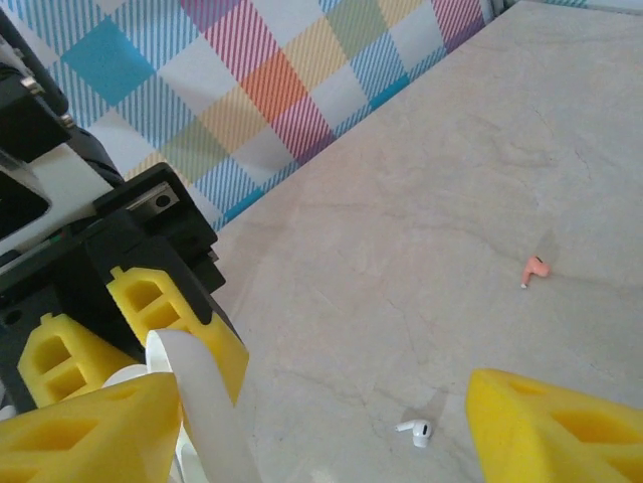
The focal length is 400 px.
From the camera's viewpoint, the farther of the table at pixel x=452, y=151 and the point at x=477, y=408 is the table at pixel x=452, y=151.
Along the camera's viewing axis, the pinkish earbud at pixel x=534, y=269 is 37.1 cm out.
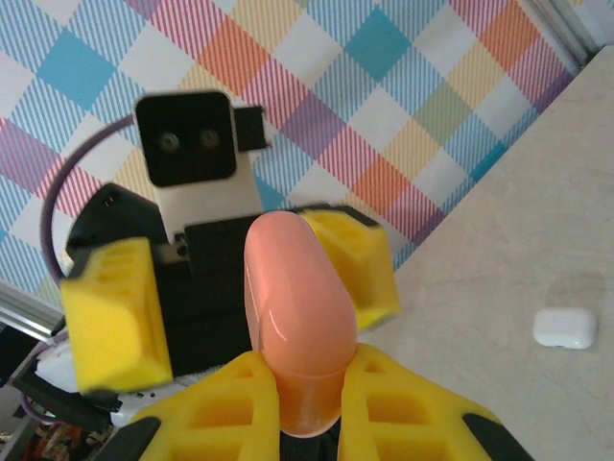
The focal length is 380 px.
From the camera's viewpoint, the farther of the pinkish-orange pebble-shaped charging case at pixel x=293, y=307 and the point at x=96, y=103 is the point at x=96, y=103.
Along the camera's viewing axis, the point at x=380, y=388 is 7.1 cm out.
